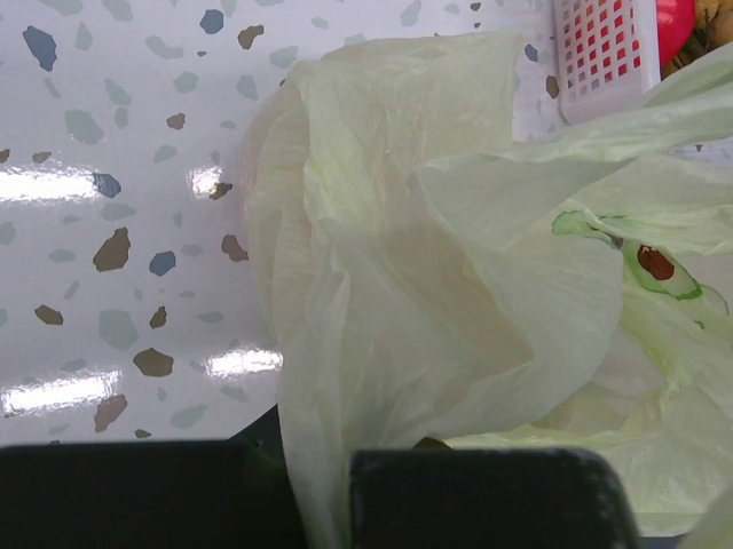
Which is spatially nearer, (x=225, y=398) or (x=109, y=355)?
(x=109, y=355)

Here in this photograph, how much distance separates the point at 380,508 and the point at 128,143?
26.6 centimetres

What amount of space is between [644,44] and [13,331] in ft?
1.263

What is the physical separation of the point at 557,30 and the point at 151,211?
33.8cm

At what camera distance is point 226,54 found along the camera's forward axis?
26.3 cm

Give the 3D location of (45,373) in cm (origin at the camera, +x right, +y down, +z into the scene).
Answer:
(-17.3, 5.0, 23.2)

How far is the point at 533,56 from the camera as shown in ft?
1.180

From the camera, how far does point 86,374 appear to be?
0.240 meters

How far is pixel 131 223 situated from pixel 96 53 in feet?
0.302

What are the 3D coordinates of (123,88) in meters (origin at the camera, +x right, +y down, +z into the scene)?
(-0.138, -0.104, 0.242)

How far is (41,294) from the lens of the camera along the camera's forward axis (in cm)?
23.1

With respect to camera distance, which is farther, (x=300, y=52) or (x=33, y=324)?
(x=300, y=52)

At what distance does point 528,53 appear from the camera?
1.172 feet

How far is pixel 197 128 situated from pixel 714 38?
1.260 ft

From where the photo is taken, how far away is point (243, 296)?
10.73 inches

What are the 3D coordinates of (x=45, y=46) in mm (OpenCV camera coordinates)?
(-169, -119, 227)

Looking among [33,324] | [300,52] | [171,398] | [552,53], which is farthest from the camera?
[552,53]

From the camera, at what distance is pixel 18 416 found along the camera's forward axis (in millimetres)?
228

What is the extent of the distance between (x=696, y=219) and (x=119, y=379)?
0.966ft

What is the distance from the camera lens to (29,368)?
0.752ft

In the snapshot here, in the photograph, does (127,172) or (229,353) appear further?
(229,353)

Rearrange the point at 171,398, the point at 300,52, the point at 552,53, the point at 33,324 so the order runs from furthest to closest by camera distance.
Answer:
the point at 552,53 → the point at 300,52 → the point at 171,398 → the point at 33,324

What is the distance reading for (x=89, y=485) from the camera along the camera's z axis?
0.035 m
